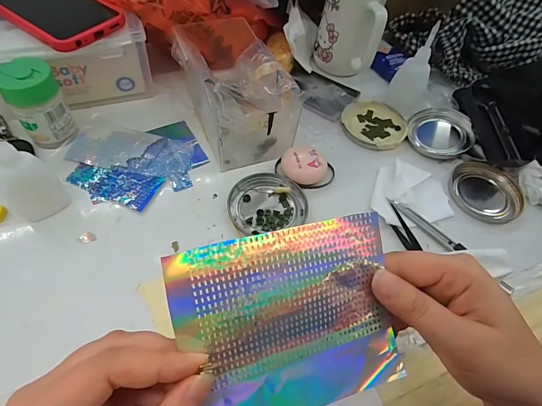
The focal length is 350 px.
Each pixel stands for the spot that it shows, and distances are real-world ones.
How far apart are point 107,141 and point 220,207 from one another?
0.511 ft

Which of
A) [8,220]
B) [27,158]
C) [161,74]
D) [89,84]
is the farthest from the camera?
[161,74]

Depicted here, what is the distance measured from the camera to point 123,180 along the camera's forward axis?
35.8 cm

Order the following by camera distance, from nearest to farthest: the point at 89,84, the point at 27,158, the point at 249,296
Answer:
1. the point at 249,296
2. the point at 27,158
3. the point at 89,84

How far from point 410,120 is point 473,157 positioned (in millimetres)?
85

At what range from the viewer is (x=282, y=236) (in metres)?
0.185

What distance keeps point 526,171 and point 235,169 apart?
0.328 m

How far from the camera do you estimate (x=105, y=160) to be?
1.216ft

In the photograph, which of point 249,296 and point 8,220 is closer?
point 249,296

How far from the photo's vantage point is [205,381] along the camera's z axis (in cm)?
16.3

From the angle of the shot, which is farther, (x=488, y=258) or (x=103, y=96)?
(x=103, y=96)

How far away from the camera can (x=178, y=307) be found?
16.9cm

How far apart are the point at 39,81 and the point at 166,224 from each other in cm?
18.0

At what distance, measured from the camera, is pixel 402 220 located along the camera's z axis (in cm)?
35.6

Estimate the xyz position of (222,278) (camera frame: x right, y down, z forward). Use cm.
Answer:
(-2.5, 3.8, 17.5)

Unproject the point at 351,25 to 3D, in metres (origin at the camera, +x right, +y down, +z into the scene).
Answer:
(0.100, -0.222, 0.435)

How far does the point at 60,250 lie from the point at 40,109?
0.142 m

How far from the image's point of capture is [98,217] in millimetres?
333

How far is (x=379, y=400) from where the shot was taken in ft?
0.867

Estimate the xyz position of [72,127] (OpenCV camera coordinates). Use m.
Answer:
(-0.220, -0.084, 0.382)

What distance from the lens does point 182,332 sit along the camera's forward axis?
171 millimetres

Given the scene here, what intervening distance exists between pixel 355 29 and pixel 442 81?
0.510 ft
